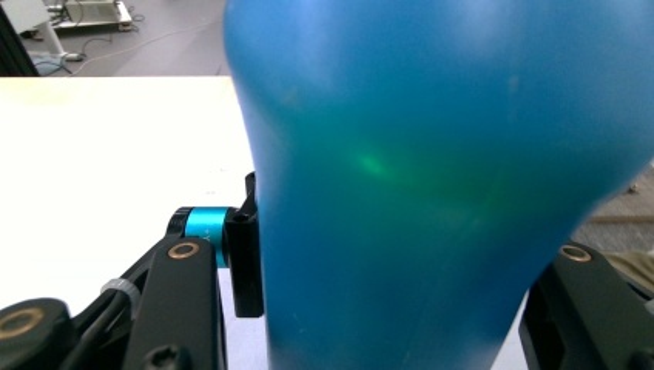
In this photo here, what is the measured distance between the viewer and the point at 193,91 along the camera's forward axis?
1.293 ft

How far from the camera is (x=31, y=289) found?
189mm

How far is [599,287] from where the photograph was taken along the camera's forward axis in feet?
0.20

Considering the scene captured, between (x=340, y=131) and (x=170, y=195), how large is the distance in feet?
0.80

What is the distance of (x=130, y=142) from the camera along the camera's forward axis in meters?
0.31

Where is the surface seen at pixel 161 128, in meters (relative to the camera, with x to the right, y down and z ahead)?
(-0.163, -0.055, 0.328)

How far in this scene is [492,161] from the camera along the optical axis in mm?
42

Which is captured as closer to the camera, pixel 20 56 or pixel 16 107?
pixel 16 107

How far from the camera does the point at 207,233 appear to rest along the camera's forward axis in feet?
0.29

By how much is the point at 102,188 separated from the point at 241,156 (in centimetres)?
10.9

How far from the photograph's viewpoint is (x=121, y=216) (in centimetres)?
23.5

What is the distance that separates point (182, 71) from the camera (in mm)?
2119

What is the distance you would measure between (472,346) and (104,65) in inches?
105.30

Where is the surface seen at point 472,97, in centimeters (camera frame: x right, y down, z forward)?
(1.7, -1.0, 4.0)

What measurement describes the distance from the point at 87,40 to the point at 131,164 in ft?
9.67

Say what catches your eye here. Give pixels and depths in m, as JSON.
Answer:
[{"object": "bottle", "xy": [432, 176], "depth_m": 0.044}]

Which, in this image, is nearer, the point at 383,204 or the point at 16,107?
the point at 383,204

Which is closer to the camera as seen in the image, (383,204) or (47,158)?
(383,204)
